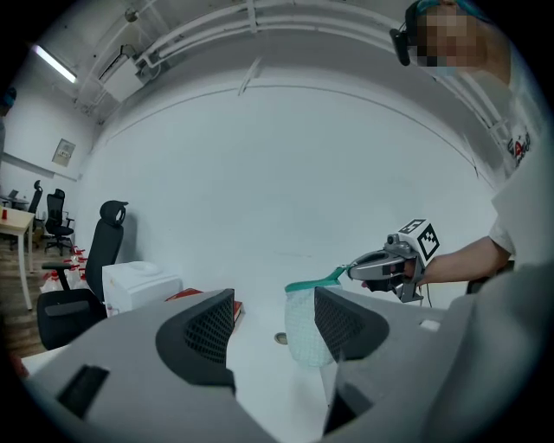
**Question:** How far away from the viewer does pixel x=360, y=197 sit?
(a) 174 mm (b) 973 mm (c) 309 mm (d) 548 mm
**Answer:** (d) 548 mm

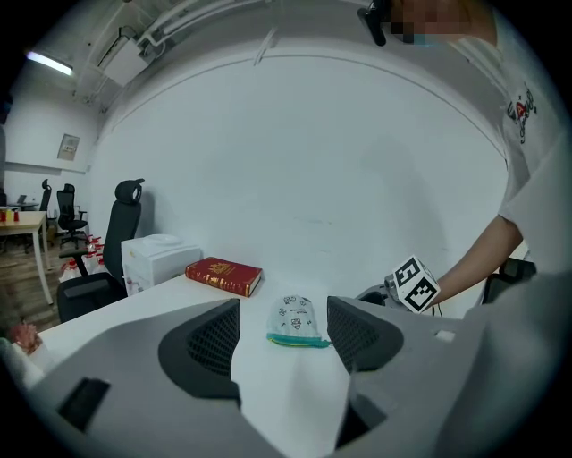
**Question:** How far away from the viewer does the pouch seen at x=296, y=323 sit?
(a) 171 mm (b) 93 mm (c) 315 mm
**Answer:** (c) 315 mm

